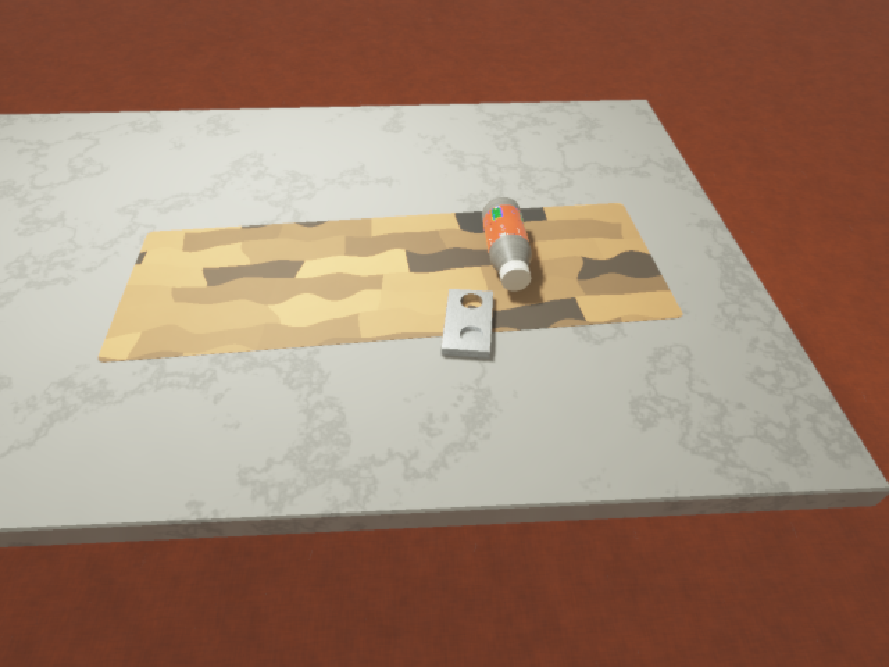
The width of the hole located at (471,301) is 0.023 m.
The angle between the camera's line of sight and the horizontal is 47 degrees.
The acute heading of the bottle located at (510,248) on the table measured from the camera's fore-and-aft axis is 4 degrees.
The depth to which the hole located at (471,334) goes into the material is 0.005 m.
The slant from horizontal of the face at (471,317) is 0 degrees.
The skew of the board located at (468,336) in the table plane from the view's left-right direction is 85 degrees.
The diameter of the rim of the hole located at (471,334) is 0.023 m.
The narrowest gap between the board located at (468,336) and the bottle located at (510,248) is 0.011 m.
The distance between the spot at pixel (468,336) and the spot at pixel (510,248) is 0.106 m.
